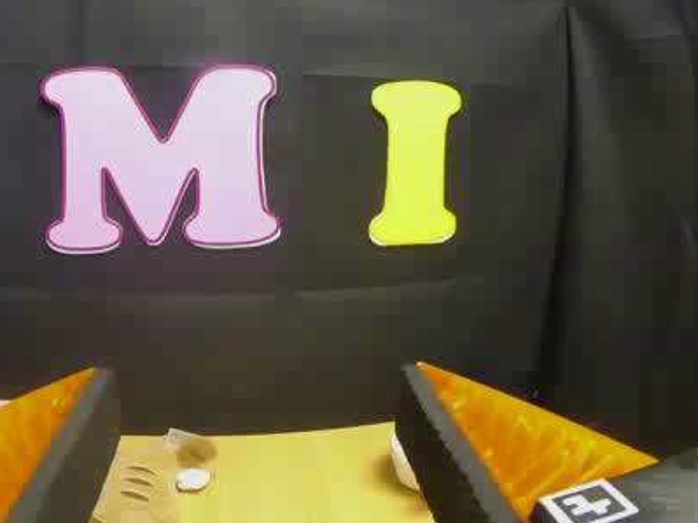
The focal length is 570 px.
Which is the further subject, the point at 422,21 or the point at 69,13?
the point at 422,21

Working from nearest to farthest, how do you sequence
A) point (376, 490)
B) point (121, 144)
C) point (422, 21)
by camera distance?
point (376, 490) < point (121, 144) < point (422, 21)

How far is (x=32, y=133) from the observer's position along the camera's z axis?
738 millimetres

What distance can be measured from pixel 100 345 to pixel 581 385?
33.97 inches

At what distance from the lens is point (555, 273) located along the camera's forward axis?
42.18 inches

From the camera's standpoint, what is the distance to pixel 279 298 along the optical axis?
908 millimetres

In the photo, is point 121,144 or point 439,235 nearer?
point 121,144

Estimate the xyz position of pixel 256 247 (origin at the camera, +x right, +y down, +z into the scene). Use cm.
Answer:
(-14.2, -2.3, 87.8)

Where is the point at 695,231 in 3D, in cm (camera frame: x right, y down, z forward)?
(55.3, -2.0, 79.9)

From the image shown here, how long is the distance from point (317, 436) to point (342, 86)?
621mm

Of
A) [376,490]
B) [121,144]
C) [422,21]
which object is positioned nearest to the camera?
[376,490]

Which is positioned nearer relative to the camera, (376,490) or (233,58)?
(376,490)

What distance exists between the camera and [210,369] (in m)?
0.901

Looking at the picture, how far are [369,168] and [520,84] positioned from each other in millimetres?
332

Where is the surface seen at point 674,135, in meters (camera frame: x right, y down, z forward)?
(0.535, -0.197, 0.806)

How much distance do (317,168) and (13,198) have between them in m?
0.475

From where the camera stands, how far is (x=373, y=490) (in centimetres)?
70.1

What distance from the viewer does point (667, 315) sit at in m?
0.861

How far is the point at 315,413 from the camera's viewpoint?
97.2 cm

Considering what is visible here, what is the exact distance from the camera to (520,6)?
0.911 metres

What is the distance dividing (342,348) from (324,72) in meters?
0.517

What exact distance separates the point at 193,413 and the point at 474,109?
0.750 meters

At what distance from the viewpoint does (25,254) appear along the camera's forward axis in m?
0.777
